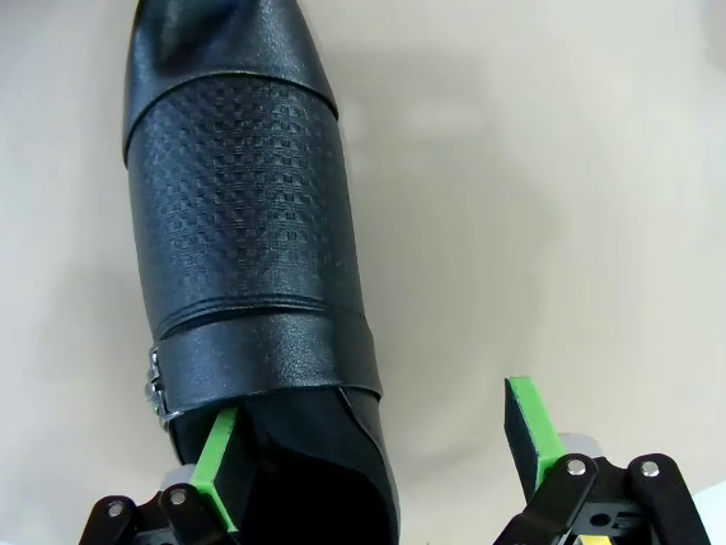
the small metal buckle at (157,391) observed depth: 132mm
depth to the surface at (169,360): 127mm
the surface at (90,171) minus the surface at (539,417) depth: 70mm
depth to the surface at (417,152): 188mm
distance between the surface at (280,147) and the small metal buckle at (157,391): 85mm
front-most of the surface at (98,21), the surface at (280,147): the surface at (280,147)
